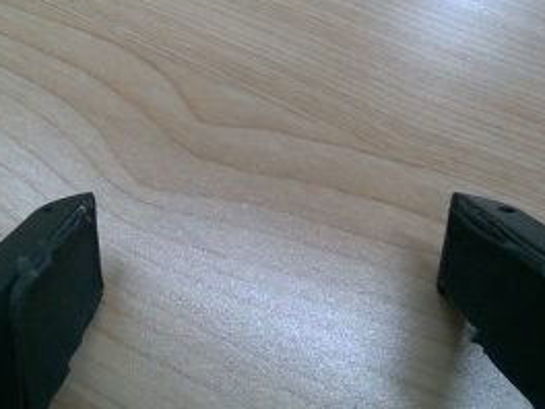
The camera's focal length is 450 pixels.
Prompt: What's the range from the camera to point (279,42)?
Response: 14.1 cm

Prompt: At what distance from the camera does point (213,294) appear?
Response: 10.3 cm

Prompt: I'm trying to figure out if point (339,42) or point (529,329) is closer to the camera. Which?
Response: point (529,329)

